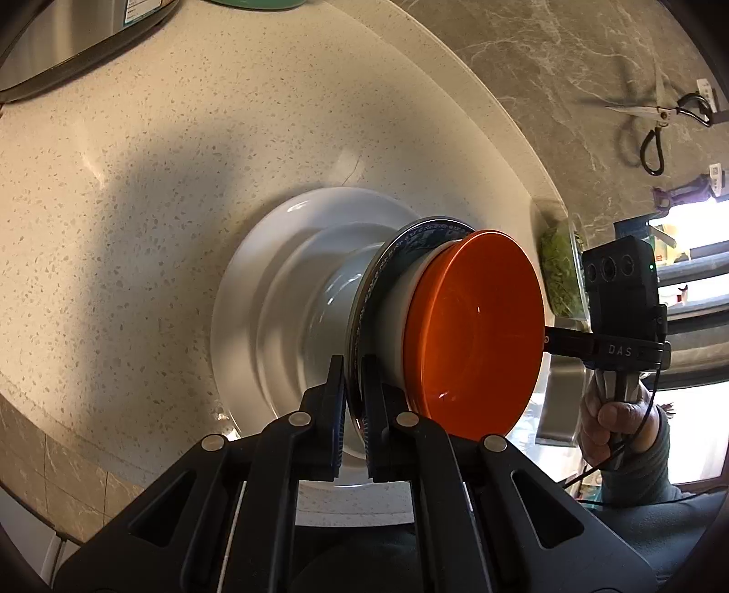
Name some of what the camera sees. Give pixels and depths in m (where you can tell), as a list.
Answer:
- orange bowl (479, 328): 0.195 m
- white bowl (393, 315)
- blue-patterned plate (400, 247): 0.146 m

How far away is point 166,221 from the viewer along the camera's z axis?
0.453 feet

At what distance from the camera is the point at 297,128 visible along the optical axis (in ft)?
0.665

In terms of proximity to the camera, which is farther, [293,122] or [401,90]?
[401,90]

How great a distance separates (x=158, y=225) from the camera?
135 mm

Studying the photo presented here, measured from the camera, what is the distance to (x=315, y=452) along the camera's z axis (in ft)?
0.223

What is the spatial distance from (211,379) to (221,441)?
0.313 ft

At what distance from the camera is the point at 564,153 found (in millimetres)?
428

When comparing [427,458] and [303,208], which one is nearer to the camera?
[427,458]

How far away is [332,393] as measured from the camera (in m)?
0.096

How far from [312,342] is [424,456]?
0.130 meters

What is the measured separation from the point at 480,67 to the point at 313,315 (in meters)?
0.516

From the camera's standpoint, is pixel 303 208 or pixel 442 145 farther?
pixel 442 145

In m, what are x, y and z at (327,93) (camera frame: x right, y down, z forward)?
(-0.036, -0.202, 0.230)

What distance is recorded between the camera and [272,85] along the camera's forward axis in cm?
19.5

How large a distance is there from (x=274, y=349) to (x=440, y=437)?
0.127 m

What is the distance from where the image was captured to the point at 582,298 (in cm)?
45.2

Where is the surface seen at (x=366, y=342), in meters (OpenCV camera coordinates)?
(0.002, 0.023, 0.131)
